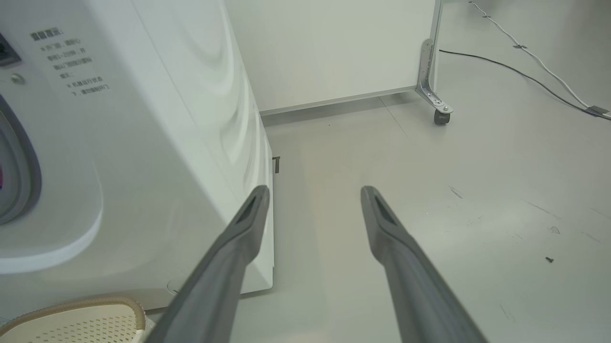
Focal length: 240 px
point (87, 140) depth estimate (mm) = 187
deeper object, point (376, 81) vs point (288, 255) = point (376, 81)
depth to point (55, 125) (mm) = 192
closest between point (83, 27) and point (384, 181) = point (83, 27)
